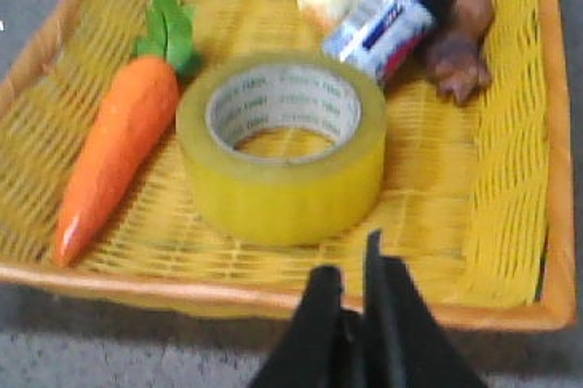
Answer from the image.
> Sideways distance, fingertips to the orange toy carrot at <118, 152>? (Unit: inches)
4.9 inches left.
> How far off is the orange toy carrot at <118, 152> from whoever took this picture? (Unit: inches)
16.4 inches.
